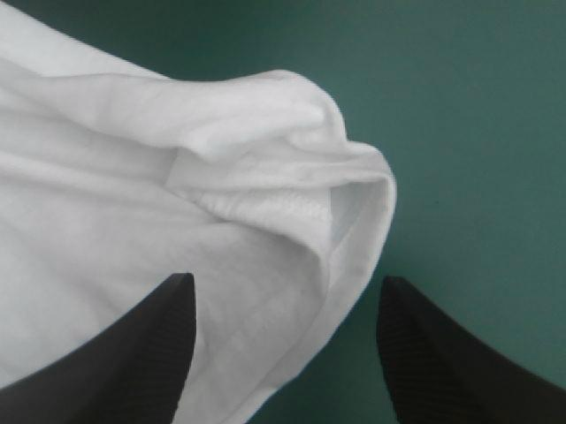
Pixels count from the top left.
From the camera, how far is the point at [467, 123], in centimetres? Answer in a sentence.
Looking through the camera, the point at [467, 123] is about 17.0 centimeters away.
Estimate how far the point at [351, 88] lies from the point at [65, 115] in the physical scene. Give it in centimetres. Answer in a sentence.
The point at [65, 115] and the point at [351, 88] are 11.5 centimeters apart.
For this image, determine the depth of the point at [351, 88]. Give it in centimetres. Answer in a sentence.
The z-distance from the camera to the point at [351, 88] is 17.3 centimeters.
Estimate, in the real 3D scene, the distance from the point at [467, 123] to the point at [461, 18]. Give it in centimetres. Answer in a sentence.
The point at [461, 18] lies at a distance from the point at [467, 123] of about 4.1 centimeters.
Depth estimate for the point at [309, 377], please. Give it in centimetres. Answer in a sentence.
The distance from the camera to the point at [309, 377] is 16.8 centimeters.
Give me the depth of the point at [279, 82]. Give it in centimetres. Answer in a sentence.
In camera coordinates, the point at [279, 82] has a depth of 16.7 centimeters.
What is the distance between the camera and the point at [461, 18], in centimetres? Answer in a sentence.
The distance between the lens and the point at [461, 18] is 17.2 centimeters.
